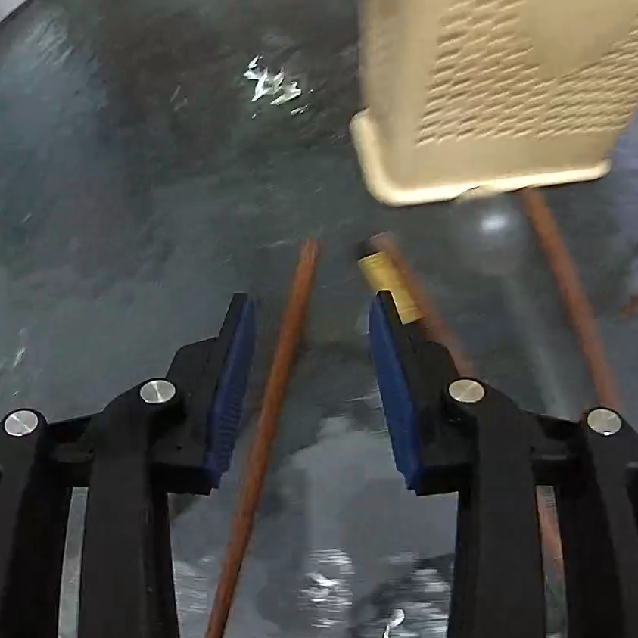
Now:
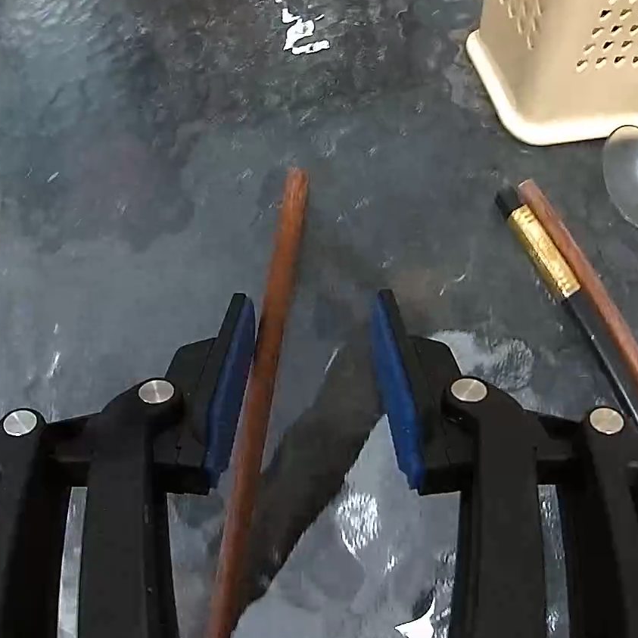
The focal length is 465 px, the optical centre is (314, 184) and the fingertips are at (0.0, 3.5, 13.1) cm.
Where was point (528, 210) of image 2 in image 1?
[383, 256]
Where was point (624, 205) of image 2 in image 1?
[471, 253]
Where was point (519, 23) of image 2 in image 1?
[381, 106]
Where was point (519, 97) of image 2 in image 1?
[388, 165]
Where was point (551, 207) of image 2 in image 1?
[404, 254]
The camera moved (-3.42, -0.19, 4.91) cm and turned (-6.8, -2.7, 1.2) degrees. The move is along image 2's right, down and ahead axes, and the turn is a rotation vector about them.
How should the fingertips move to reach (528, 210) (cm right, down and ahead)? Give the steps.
In image 1: (383, 256)
Lens distortion: too large to triangulate
Estimated depth ≈ 14.0 cm
Right of the camera ≈ 7.0 cm
Down from the camera ≈ 0.9 cm
From the fingertips = (right, down, depth) − fingertips = (7.0, 0.9, 14.0) − (0.0, 3.5, 13.1) = (7.0, -2.6, 0.9) cm
Between the fingers? no
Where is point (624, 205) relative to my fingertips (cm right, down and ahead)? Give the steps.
In image 1: (471, 253)
Lens distortion: too large to triangulate
Estimated depth ≈ 14.2 cm
Right of the camera ≈ 11.3 cm
Down from the camera ≈ 0.8 cm
From the fingertips = (right, down, depth) − fingertips = (11.3, 0.8, 14.2) − (0.0, 3.5, 13.1) = (11.3, -2.7, 1.1) cm
Between the fingers? no
